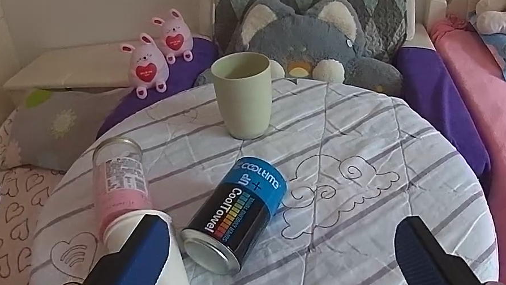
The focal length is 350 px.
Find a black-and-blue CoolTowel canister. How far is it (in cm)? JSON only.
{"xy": [218, 238], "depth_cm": 28.4}
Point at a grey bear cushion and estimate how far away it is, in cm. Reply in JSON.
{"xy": [322, 42], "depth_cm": 101.8}
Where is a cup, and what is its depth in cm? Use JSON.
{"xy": [240, 103], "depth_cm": 44.6}
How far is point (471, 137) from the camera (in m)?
0.680
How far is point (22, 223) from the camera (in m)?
0.876
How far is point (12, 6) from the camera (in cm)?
149.7
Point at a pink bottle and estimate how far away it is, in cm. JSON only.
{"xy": [118, 172], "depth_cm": 34.3}
